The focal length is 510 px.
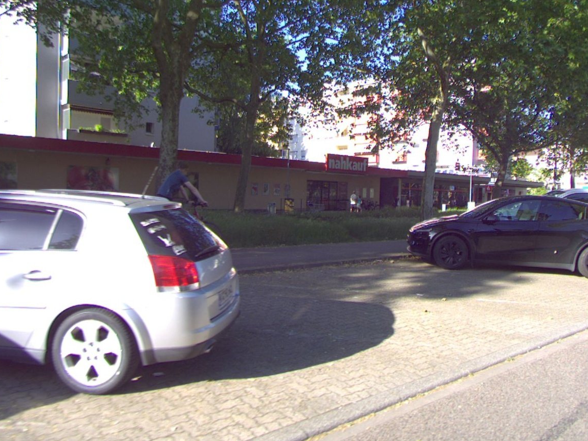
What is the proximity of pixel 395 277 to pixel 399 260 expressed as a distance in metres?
2.17

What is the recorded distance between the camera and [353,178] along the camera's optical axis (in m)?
44.4

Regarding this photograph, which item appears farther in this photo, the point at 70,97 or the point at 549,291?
the point at 70,97

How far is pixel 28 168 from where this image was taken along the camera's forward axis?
26.7 m

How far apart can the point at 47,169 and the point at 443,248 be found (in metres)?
23.6

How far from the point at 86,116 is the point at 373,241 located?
23569 millimetres

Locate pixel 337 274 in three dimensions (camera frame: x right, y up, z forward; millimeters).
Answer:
(794, -939, 9247)

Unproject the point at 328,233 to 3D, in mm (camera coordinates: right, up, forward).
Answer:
(985, -358, 14499)

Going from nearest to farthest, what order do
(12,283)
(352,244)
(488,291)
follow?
1. (12,283)
2. (488,291)
3. (352,244)

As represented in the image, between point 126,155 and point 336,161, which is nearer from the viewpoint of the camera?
point 126,155

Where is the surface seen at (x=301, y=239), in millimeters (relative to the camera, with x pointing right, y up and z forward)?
(193, -470, 13497)

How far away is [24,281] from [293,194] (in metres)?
36.0

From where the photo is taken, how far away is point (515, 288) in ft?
28.4

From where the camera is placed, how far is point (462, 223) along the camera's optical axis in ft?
35.2

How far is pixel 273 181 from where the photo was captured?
3816 cm

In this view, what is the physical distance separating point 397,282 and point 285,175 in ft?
101

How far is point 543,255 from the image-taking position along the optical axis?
10.5m

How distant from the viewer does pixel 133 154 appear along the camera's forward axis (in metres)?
28.6

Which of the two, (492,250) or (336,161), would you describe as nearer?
(492,250)

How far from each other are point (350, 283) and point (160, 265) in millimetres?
5028

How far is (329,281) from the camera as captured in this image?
28.2ft

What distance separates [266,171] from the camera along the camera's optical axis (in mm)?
37704

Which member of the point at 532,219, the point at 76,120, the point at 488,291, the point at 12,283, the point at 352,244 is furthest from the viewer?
the point at 76,120
